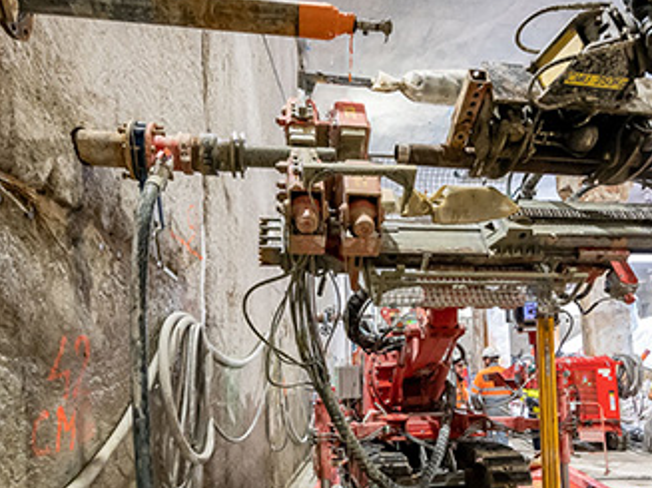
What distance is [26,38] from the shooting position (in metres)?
1.94

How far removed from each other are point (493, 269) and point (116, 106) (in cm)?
227

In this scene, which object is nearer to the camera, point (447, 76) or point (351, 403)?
point (447, 76)

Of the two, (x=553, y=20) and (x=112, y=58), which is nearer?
(x=112, y=58)

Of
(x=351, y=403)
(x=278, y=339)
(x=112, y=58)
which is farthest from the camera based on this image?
(x=278, y=339)

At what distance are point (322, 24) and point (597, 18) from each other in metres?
1.39

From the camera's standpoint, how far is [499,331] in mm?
20736

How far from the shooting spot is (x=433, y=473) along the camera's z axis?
11.7ft

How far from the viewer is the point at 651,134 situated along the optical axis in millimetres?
2465

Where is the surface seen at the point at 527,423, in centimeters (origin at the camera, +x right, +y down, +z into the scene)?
(173, 153, 409)

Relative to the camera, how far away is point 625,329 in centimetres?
1292

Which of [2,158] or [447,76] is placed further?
[447,76]

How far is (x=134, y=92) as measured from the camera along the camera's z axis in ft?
9.92

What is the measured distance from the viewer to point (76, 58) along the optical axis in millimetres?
2518

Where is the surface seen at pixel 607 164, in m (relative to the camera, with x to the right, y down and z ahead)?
(1.44, -0.39, 2.58)

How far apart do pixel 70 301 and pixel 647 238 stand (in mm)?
3087

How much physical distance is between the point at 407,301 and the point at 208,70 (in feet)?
7.81

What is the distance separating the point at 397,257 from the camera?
10.1 feet

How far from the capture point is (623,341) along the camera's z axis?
1283 cm

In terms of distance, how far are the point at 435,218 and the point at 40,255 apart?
1604 millimetres

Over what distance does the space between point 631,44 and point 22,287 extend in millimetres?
2605

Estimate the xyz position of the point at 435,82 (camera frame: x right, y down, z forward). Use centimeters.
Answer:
(52, -72, 248)

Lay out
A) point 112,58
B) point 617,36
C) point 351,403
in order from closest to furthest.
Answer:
point 617,36 < point 112,58 < point 351,403
